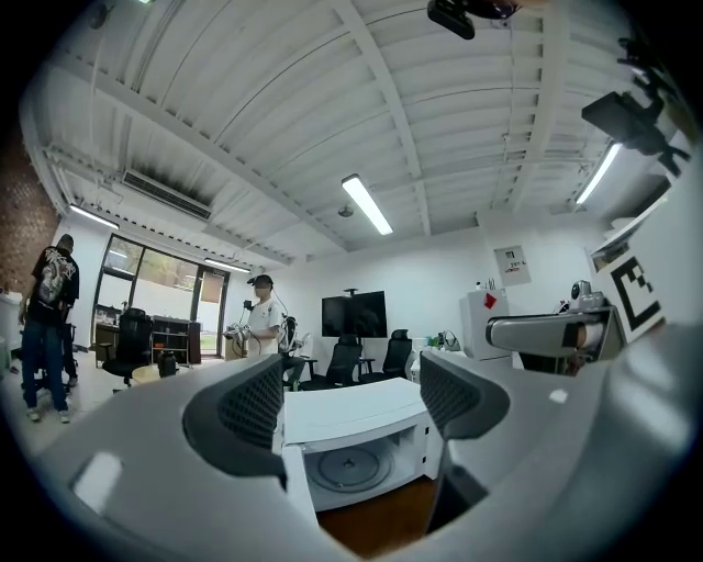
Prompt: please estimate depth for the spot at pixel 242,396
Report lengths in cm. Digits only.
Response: 4.7

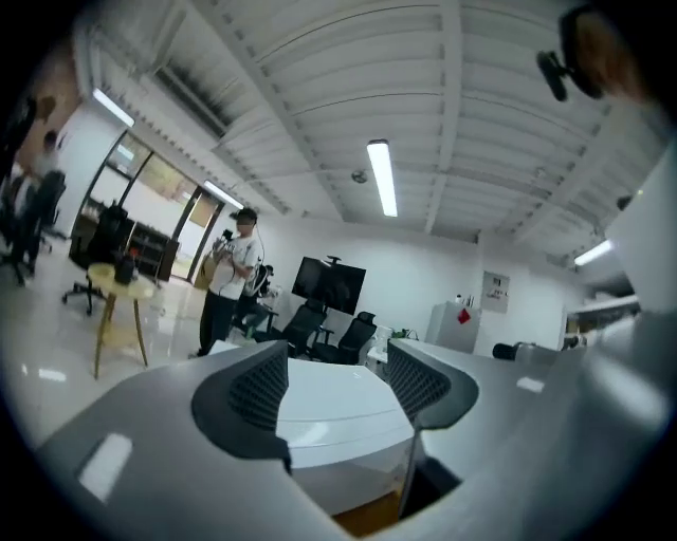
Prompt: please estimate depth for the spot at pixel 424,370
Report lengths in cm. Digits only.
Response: 6.2

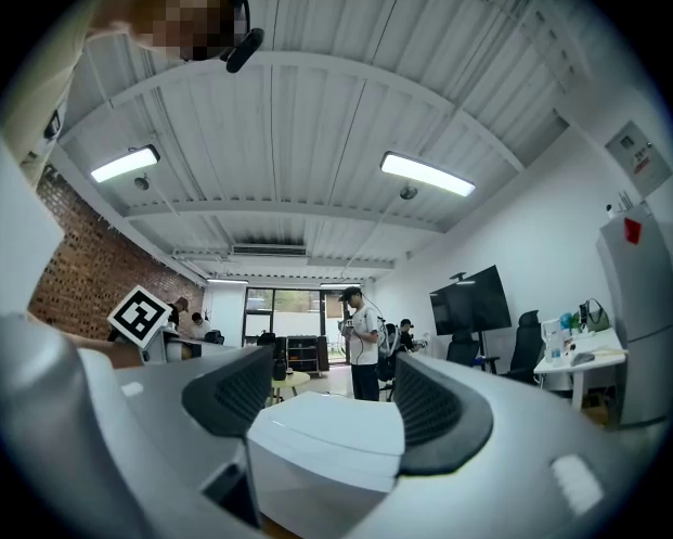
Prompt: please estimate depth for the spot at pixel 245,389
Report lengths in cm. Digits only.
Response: 6.0

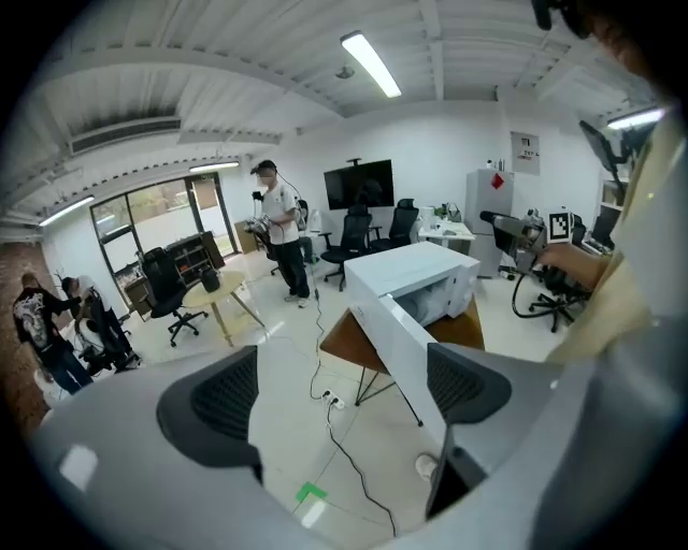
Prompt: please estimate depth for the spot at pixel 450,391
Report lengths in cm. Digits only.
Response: 5.1

